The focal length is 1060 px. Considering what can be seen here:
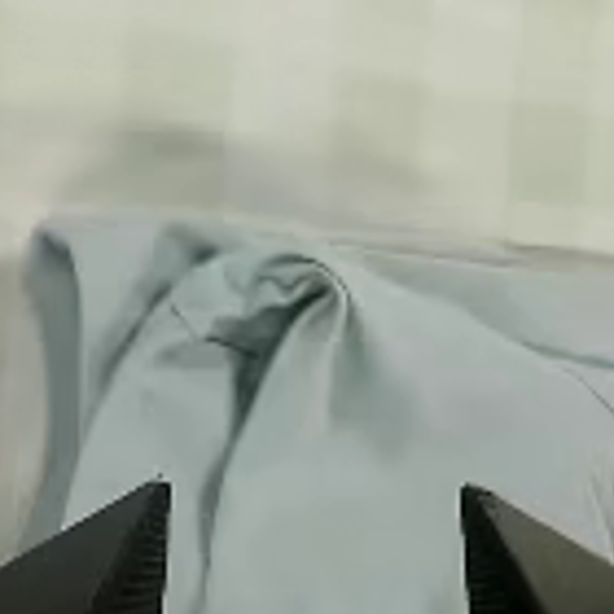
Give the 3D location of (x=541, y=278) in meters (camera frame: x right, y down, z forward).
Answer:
(0.094, -0.011, 0.421)

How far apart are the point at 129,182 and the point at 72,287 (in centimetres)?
4.0

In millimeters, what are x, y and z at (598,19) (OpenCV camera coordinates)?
(116, -115, 424)

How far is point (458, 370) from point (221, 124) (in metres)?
0.131

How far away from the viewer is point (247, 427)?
1.230 feet

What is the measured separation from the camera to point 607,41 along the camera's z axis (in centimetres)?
42.7

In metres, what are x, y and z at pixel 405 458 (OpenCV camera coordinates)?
(0.038, 0.058, 0.401)

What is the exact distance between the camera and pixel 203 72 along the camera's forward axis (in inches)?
14.29

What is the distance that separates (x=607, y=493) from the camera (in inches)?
17.23

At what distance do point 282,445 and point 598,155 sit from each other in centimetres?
17.6

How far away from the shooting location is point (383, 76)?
0.389 metres

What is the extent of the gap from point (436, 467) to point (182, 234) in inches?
5.28

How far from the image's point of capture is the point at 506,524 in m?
0.104

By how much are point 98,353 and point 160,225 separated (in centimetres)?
4.8

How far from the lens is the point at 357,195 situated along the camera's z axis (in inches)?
15.28

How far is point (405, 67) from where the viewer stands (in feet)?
1.289

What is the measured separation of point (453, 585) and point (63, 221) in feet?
0.669

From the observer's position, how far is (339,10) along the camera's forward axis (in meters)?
0.381
